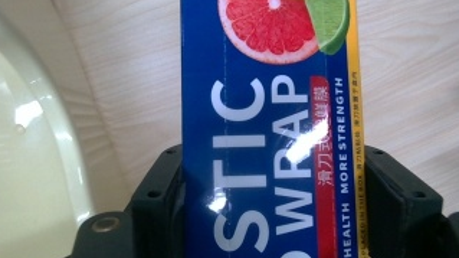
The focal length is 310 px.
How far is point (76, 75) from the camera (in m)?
0.249
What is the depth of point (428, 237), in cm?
7.3
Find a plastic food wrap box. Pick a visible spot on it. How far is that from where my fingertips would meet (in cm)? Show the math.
Where the fingertips would meet: at (267, 167), depth: about 11.4 cm
Plastic food wrap box: at (269, 153), depth: about 8.6 cm
Ahead = object depth - fingertip depth = 8.6 - 11.4 = -2.8 cm
Right of the fingertips: about -0.2 cm
Down from the fingertips: about -0.6 cm
Total distance = sqrt(ahead^2 + right^2 + down^2) = sqrt((-2.8)^2 + (-0.2)^2 + (-0.6)^2) = 2.9 cm
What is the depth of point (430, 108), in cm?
36.3
